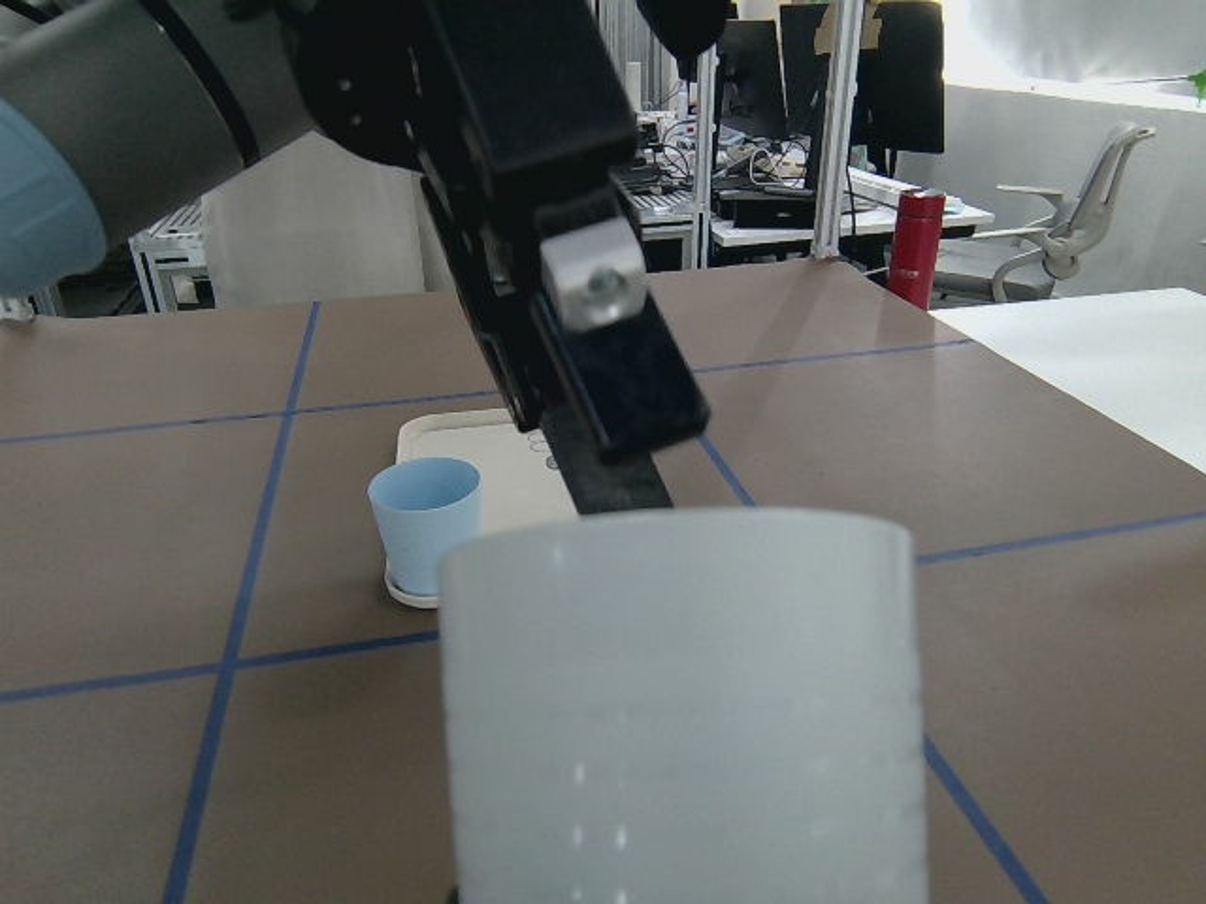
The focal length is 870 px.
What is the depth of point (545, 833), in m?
0.14
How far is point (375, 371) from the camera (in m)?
1.01
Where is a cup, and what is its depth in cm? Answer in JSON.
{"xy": [421, 537], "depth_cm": 58.1}
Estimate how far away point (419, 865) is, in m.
0.43
